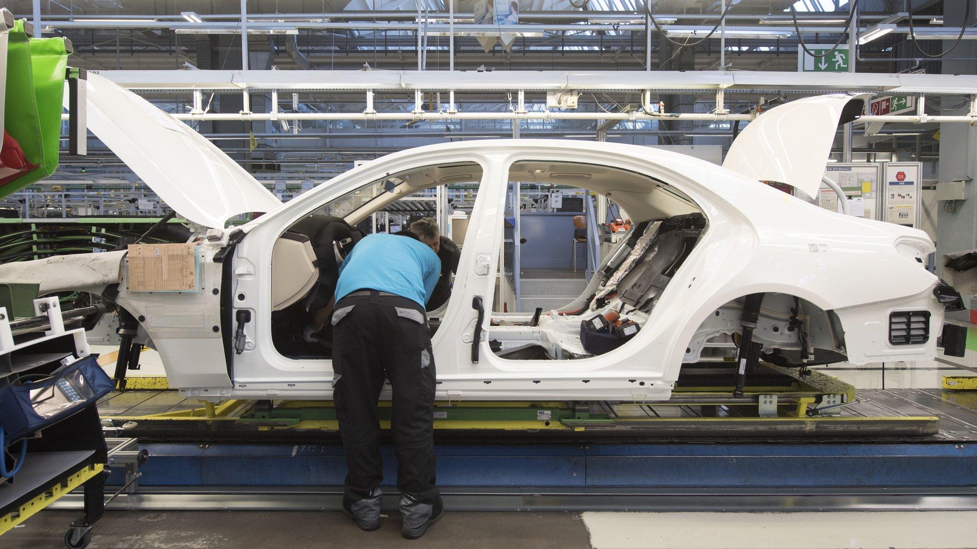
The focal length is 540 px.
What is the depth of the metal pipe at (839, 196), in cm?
311.7
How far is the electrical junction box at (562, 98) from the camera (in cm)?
480.9
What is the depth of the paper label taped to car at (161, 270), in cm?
249.0
